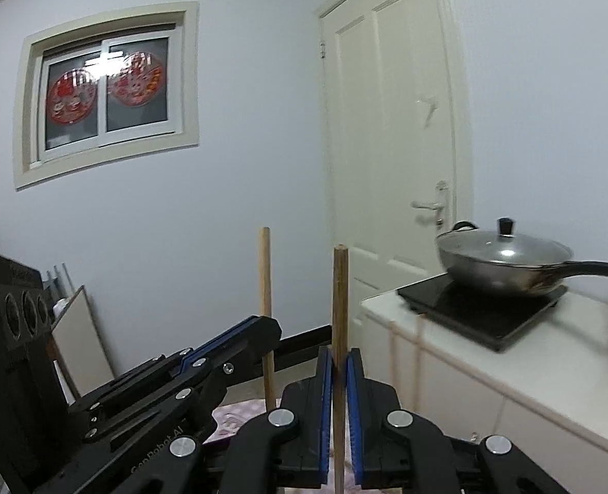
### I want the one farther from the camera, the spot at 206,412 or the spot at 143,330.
The spot at 143,330.

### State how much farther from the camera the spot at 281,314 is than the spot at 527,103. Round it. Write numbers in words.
One hundred sixteen centimetres.

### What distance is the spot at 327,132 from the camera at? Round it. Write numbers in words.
One hundred sixty-five centimetres.

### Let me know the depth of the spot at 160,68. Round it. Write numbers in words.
One hundred thirty-nine centimetres.

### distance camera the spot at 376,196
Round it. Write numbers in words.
One hundred thirty-seven centimetres.

